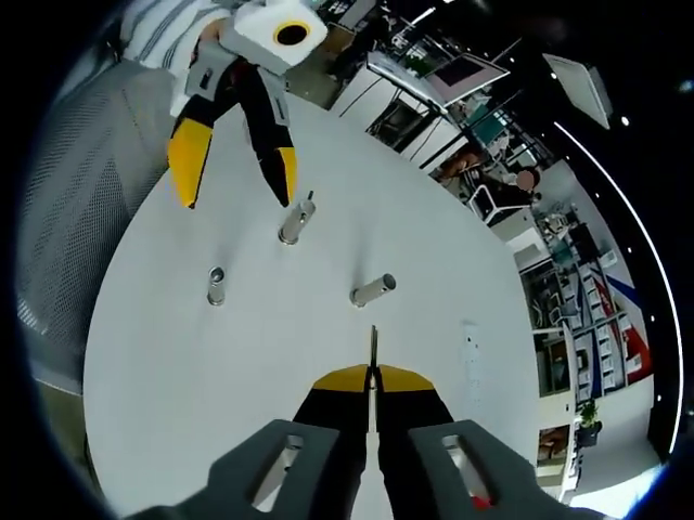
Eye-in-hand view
Seen from the camera, pixel (506,270) lies at a depth of 760mm.
Of the two, pixel (211,348) and pixel (409,290), the one nearest the camera is pixel (211,348).
Of pixel (392,131) and pixel (296,122), the camera is farther from pixel (392,131).
Of pixel (292,365) and pixel (246,163), the one in front from the camera's view is pixel (292,365).
From pixel (409,290) to pixel (392,131) it is 2482mm.
A straight line from pixel (246,163) to pixel (292,365) would be 282mm long.
